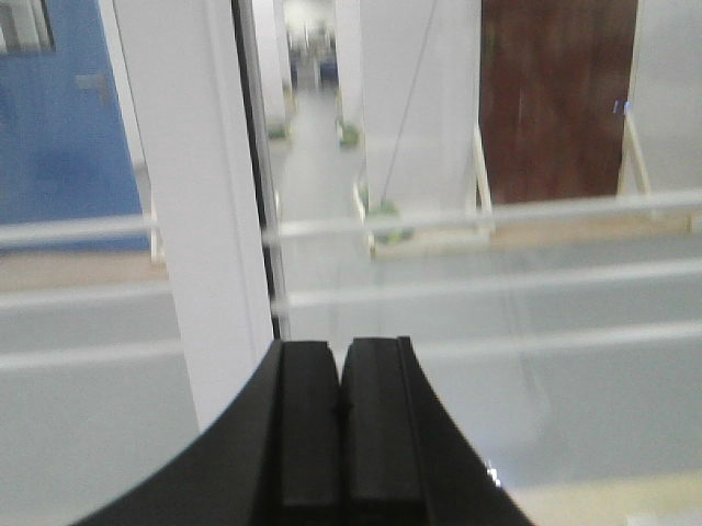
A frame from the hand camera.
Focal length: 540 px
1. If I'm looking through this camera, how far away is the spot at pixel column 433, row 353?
Roughly 48.1cm.
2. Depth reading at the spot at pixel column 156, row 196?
40.1cm or so.
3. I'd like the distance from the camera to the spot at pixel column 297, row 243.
Depth: 44.7cm.
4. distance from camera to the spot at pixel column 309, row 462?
The depth is 8.1cm.
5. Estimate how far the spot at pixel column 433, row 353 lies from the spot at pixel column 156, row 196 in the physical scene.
About 26.9cm.
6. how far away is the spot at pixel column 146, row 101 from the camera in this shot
Close to 42.5cm.
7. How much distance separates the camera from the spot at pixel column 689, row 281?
41.8cm or so.
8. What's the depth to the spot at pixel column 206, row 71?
Looks like 38.3cm.
